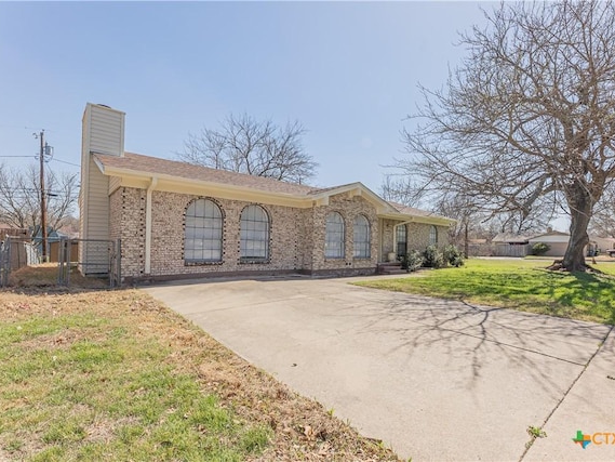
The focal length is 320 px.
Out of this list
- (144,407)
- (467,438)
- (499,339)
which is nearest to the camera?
(467,438)

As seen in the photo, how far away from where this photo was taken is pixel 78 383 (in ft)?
10.4

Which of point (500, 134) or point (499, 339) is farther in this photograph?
point (500, 134)

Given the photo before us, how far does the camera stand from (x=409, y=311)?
6.55 metres

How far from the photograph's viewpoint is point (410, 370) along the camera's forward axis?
3470 millimetres

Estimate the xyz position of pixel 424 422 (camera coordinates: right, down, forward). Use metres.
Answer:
(0.92, 1.50, 2.47)

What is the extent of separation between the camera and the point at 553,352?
405cm

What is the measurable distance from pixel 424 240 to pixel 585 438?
17776 mm

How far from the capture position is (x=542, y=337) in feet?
15.5

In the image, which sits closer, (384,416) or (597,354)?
(384,416)

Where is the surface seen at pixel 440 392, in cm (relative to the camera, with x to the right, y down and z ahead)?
(126, 152, 296)

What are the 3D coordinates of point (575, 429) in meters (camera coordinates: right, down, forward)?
(2.05, 1.51, 2.36)

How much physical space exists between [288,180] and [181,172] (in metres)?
19.0

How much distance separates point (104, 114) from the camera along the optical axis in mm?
11868

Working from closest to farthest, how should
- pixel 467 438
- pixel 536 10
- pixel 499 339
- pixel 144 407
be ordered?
pixel 467 438, pixel 144 407, pixel 499 339, pixel 536 10

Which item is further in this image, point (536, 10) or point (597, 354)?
point (536, 10)

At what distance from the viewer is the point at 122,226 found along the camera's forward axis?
9.40 metres

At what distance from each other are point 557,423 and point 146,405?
131 inches

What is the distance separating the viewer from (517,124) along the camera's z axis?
9.17 metres

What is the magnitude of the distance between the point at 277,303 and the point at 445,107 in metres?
8.10

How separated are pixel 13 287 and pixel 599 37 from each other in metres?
16.2

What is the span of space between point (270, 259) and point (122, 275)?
4.89 m

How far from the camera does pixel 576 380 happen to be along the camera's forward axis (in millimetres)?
3210
